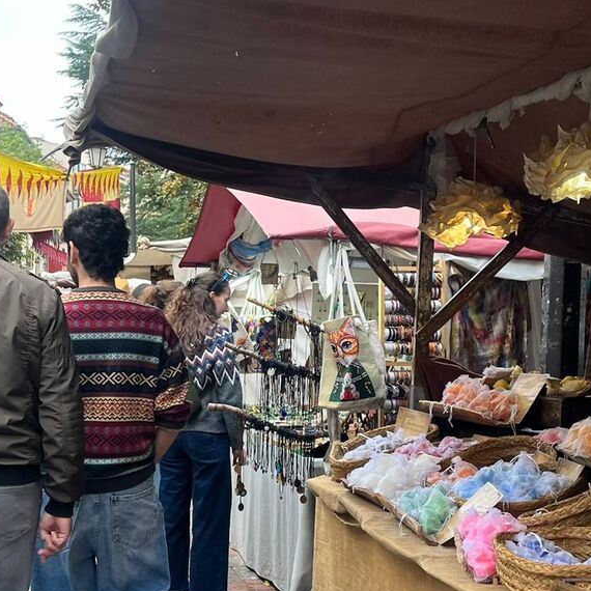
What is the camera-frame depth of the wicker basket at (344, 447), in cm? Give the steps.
Edges: (327, 473), (394, 423)
Actual size across the view ≈ 41.5 cm
Apparent size = sqrt((394 - 327)^2 + (473 - 423)^2) = 84 px
Focal length ≈ 1030 px
Depth = focal length * actual size / apparent size = 1030 * 41.5 / 84 = 508.9 cm
